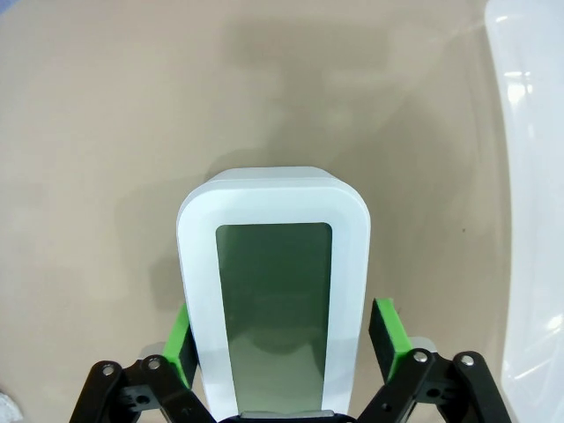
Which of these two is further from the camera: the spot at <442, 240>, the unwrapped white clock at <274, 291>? The spot at <442, 240>
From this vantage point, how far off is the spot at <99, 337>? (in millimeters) ~174 mm
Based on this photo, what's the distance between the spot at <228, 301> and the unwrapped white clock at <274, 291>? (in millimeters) ~18 mm
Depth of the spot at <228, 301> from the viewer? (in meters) ~0.12 m
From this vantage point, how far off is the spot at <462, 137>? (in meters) ~0.15 m
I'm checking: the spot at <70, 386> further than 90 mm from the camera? Yes
